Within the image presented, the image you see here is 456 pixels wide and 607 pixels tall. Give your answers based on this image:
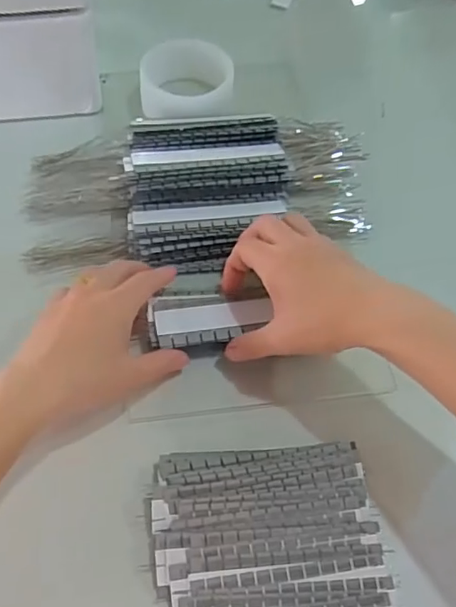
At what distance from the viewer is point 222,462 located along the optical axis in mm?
378

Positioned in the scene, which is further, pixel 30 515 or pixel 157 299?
pixel 157 299

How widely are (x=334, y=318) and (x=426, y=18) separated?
1.664 ft

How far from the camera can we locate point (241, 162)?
482 millimetres

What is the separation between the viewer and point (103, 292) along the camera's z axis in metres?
0.38

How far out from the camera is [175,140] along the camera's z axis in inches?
19.85

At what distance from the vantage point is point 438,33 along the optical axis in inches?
26.62

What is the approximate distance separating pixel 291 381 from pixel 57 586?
0.22 metres

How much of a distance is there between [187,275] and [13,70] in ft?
0.83

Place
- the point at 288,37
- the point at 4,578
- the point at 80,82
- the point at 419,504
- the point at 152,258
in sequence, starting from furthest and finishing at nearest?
the point at 288,37 > the point at 80,82 > the point at 152,258 > the point at 419,504 > the point at 4,578

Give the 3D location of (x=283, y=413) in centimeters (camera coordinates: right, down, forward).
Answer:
(4.2, 8.4, 42.4)

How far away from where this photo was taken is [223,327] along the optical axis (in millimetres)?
424

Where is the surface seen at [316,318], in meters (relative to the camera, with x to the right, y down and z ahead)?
(0.055, 0.010, 0.358)

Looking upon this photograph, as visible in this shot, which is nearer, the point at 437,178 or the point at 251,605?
the point at 251,605

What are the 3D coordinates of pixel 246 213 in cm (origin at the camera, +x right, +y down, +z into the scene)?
(1.5, -7.4, 47.5)

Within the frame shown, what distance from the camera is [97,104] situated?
0.57 meters

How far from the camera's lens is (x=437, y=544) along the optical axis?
37.9cm

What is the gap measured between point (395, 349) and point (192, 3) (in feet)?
1.74

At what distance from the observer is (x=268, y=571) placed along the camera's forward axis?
0.35 meters

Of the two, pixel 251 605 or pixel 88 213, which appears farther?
pixel 88 213

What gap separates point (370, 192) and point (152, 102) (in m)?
0.23

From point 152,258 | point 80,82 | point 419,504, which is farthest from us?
point 80,82

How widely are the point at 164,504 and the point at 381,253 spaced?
324 mm
